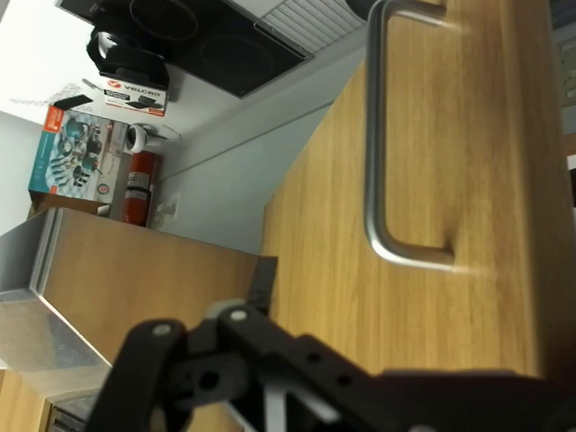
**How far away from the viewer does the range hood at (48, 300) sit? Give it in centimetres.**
approximately 40.6 cm

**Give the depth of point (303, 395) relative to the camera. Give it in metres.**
approximately 0.085 m

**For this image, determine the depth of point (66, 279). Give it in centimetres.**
approximately 42.2 cm

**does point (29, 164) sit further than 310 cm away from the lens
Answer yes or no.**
no

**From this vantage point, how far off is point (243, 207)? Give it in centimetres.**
approximately 139.5 cm

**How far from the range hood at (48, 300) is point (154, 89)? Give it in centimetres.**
approximately 92.5 cm

